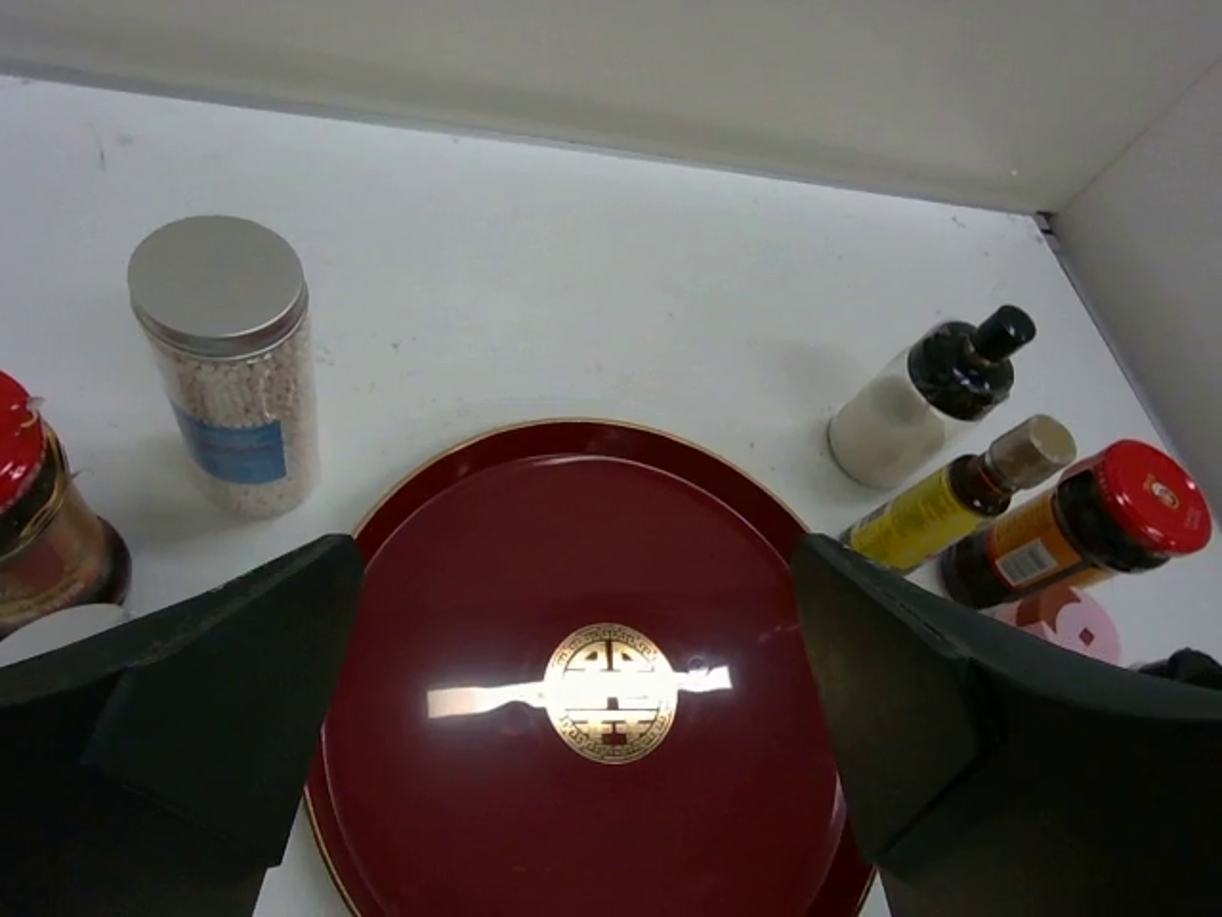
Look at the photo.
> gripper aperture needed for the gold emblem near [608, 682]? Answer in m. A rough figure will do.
0.07m
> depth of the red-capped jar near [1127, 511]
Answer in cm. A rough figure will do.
37cm
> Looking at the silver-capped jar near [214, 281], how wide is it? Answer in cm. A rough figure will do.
6cm
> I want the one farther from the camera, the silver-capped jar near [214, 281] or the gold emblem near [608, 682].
the gold emblem
